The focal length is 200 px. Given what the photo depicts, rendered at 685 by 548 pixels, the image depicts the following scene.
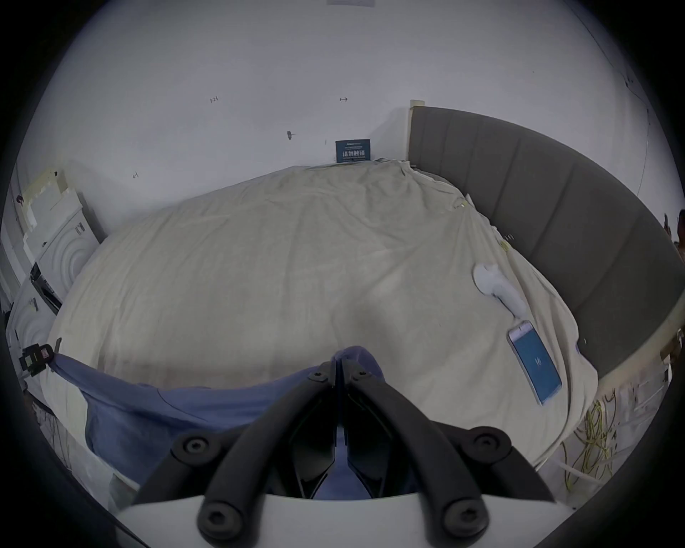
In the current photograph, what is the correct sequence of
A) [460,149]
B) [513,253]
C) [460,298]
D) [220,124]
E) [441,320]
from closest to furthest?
[441,320], [460,298], [513,253], [460,149], [220,124]

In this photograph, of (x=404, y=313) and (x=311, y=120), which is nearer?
(x=404, y=313)

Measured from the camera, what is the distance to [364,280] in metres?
0.364

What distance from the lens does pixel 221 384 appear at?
0.243 metres

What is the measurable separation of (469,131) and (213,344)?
82.9 cm

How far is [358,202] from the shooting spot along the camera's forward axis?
0.554m

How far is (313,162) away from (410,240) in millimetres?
784

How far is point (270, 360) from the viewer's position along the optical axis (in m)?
0.274

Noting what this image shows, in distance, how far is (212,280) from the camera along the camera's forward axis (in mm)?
389

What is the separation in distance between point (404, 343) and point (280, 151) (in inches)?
39.86

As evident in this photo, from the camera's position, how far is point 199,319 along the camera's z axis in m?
0.321

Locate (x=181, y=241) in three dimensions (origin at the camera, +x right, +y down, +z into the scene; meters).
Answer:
(-0.522, -0.106, 0.515)

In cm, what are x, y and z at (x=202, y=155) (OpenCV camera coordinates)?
(-73.2, -62.0, 76.7)

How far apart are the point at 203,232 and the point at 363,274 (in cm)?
52.9

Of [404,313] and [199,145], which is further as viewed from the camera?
[199,145]

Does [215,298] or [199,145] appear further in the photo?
[199,145]

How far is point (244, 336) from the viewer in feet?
0.983

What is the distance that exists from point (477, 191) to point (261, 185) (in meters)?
0.801

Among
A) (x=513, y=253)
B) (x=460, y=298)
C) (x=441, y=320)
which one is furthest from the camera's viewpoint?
(x=513, y=253)

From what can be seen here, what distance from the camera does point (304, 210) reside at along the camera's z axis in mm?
553

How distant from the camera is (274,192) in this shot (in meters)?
0.680

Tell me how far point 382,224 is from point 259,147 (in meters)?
0.806

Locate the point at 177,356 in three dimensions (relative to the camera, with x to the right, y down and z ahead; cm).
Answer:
(-29.8, 14.7, 26.6)
